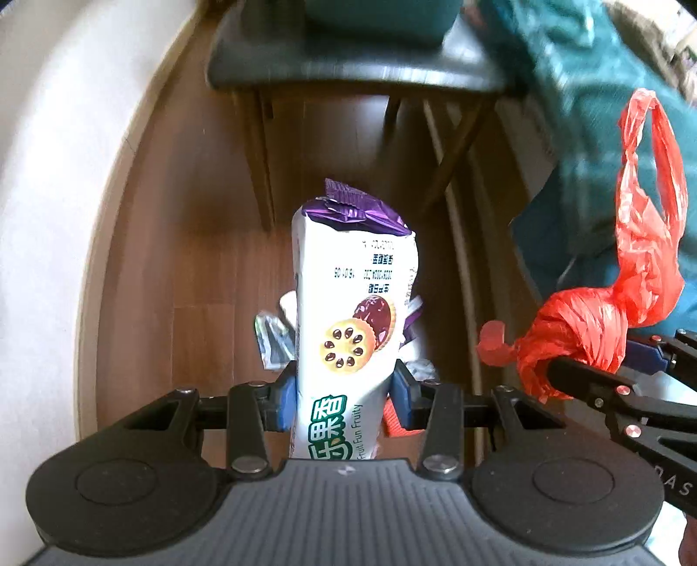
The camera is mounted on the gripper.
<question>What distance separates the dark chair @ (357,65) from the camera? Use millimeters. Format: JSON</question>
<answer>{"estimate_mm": 300}</answer>
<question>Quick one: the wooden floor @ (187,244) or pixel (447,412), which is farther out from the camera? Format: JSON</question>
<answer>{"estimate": "wooden floor @ (187,244)"}</answer>
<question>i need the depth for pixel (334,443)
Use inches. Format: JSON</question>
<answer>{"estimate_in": 4.5}</answer>
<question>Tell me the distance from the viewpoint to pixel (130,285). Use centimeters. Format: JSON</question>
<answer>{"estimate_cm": 64.9}</answer>
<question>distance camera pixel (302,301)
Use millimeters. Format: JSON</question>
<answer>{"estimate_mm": 96}</answer>
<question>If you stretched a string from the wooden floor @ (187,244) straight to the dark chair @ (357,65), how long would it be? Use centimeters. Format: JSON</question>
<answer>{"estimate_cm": 56.5}</answer>
